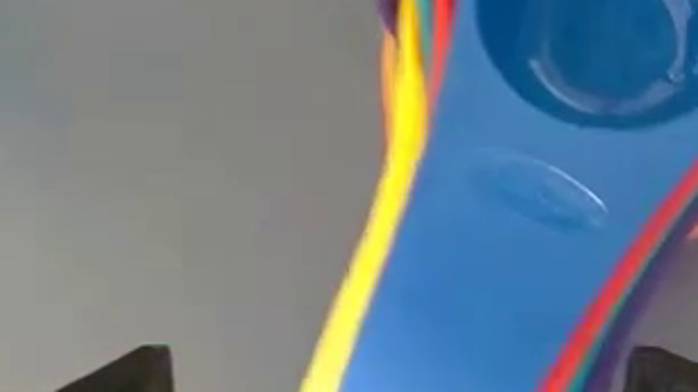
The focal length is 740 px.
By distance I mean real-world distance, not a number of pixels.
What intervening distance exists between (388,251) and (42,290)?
15.2 cm

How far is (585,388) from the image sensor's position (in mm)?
125

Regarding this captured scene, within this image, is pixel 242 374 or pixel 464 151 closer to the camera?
pixel 464 151

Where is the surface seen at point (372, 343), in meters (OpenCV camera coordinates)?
(0.004, 0.027, 0.135)

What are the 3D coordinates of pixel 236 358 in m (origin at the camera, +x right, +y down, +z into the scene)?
(-0.033, 0.047, 0.211)

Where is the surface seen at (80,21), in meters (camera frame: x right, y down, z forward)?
(-0.094, -0.061, 0.262)

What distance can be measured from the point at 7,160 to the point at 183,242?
8.0 cm

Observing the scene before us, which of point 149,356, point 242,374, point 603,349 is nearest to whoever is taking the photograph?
point 149,356

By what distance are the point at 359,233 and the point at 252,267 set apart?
34mm

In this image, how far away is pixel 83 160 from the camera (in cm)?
24.7

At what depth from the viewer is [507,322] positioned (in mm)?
125

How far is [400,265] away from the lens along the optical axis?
133mm

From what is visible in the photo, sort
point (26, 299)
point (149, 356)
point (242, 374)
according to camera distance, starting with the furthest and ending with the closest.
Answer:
point (26, 299) > point (242, 374) > point (149, 356)

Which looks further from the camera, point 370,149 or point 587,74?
point 370,149

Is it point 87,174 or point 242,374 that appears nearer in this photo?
point 242,374

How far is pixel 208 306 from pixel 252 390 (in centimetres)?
2.9

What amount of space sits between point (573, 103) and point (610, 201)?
0.072ft

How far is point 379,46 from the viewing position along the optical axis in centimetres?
22.1

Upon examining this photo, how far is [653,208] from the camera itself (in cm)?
12.1

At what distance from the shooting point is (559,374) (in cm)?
12.3

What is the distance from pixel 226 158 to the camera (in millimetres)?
228

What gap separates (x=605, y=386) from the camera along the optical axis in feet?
0.423

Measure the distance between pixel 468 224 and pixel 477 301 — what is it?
1.4 centimetres
